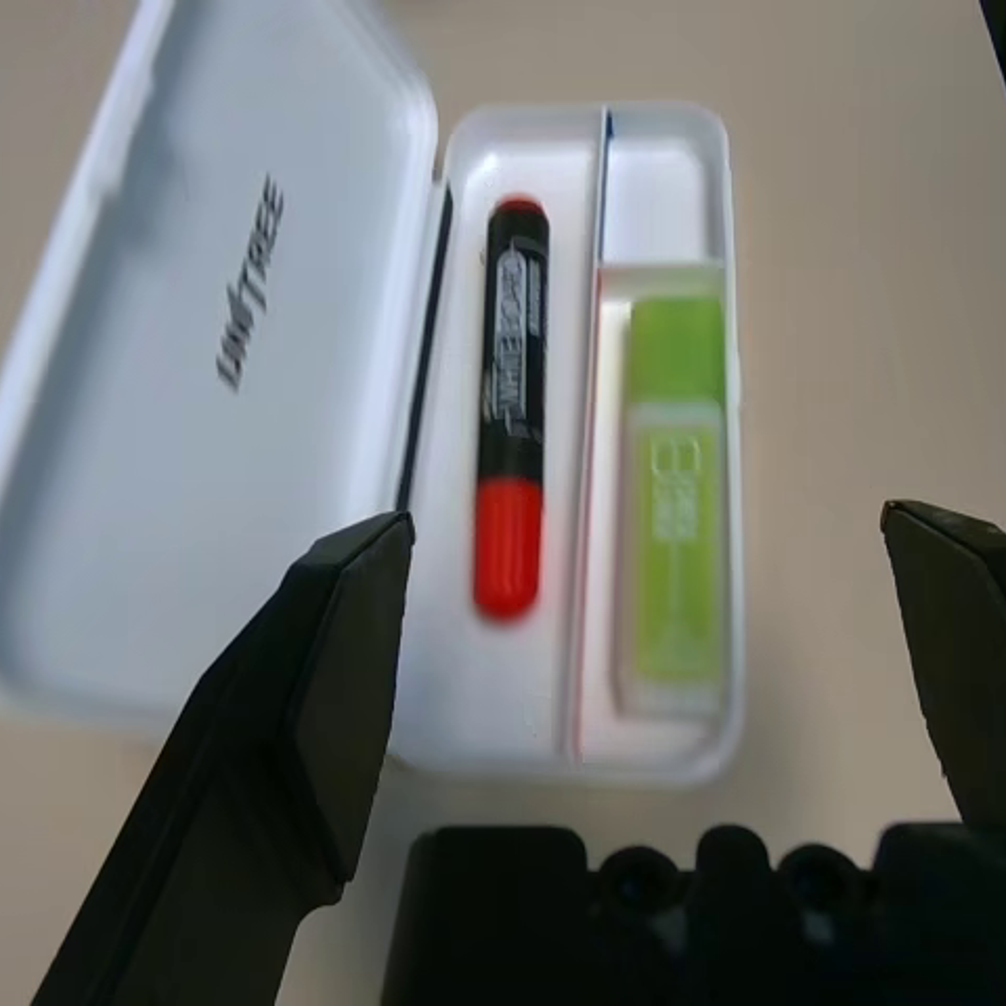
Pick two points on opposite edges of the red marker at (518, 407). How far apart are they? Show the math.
Physical size ~ 1.6 cm
Endpoints: (482, 406), (543, 409)
Size in pixels = sqrt((543 - 482)**2 + (409 - 406)**2) = 61 px
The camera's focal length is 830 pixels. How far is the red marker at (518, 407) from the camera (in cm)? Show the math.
Distance from the camera = focal length * physical size / size in pixels = 830 * 1.6 / 61 = 21.8 cm
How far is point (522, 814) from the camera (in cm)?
18.6
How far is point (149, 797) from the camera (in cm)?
7.1
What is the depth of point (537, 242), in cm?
23.8
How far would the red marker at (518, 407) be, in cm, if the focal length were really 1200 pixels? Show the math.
Distance from the camera = focal length * physical size / size in pixels = 1200 * 1.6 / 61 = 31.5 cm
